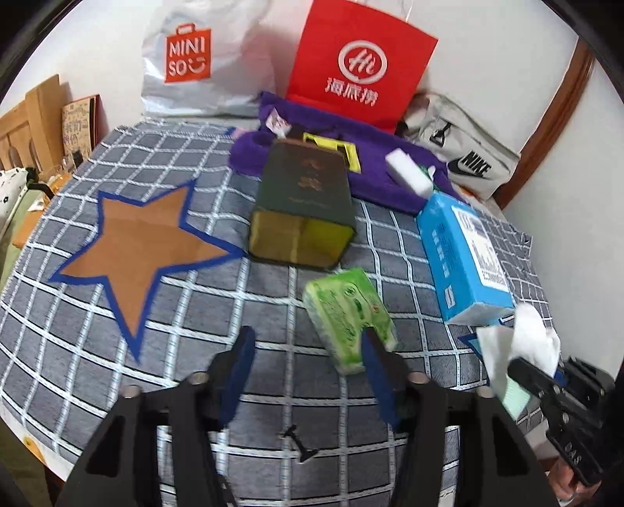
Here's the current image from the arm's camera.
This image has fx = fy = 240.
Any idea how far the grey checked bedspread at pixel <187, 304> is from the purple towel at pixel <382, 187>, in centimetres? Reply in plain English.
approx 24.9 centimetres

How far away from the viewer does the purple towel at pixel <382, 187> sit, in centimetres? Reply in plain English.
27.3 centimetres.

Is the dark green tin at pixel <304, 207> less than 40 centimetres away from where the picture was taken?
yes

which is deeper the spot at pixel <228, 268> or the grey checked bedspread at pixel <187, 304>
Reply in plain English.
The more distant is the spot at pixel <228, 268>.

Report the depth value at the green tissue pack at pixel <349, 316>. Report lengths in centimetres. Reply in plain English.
Looks like 17.2 centimetres.

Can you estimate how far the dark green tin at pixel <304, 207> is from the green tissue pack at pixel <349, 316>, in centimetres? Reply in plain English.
Looks like 8.6 centimetres.

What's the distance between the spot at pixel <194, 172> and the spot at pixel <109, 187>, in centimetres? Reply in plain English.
The distance is about 11.2 centimetres.

